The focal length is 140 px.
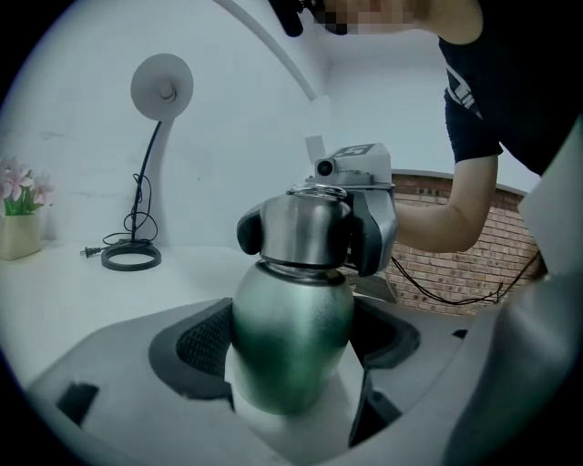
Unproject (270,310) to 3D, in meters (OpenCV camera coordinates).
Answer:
(-0.011, 0.041, 0.066)

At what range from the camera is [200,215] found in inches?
18.06

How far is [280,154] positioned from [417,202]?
104.1cm

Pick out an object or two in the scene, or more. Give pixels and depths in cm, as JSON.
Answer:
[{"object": "bottle", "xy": [292, 309], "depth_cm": 6.5}]

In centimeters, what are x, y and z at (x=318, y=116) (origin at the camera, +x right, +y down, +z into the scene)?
(24.7, -107.0, 100.9)

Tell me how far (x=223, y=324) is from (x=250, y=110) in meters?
0.846

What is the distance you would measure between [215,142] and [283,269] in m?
0.622

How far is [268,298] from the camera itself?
0.224 ft

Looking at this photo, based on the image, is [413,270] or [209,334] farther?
[413,270]

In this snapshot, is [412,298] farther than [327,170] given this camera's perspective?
Yes

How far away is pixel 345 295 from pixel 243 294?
61mm

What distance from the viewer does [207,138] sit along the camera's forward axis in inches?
16.67

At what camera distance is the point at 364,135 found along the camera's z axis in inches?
34.38

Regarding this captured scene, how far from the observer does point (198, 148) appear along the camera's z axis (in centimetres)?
40.6

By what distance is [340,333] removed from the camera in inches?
2.72

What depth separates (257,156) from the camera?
0.631 meters

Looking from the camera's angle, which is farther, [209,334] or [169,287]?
[169,287]

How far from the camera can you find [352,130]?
3.015 feet
